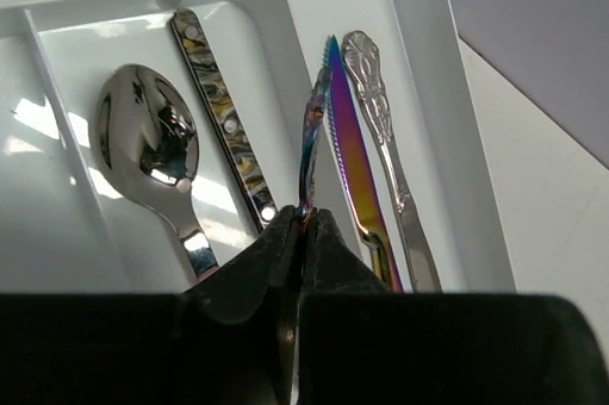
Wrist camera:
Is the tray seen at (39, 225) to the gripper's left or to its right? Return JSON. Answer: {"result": "left"}
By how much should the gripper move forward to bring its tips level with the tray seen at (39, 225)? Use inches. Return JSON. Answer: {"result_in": 0.7}
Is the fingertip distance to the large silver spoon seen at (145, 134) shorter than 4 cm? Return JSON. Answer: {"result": false}
